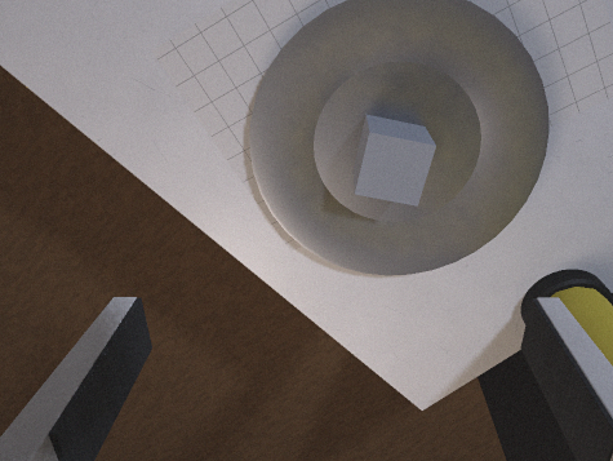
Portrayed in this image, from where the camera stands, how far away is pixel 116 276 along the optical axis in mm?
1622

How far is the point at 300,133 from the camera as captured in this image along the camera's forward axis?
39.0 cm

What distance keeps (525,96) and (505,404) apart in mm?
574

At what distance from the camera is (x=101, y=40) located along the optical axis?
373 millimetres

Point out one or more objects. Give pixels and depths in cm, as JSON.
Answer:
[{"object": "plate", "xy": [409, 80], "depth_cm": 36.5}, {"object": "cube", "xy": [392, 160], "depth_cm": 34.5}]

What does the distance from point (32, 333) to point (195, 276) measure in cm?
67.0

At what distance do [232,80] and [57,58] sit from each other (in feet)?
0.470

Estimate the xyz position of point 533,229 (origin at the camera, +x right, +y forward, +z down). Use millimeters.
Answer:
(223, 428, -1)

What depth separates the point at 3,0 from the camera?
364mm

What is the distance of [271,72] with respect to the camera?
1.184ft

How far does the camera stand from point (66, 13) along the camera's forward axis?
1.198ft

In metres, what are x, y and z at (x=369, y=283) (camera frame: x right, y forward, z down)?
(0.066, 0.472, 0.054)

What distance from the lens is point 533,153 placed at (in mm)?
377

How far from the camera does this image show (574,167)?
1.295 feet
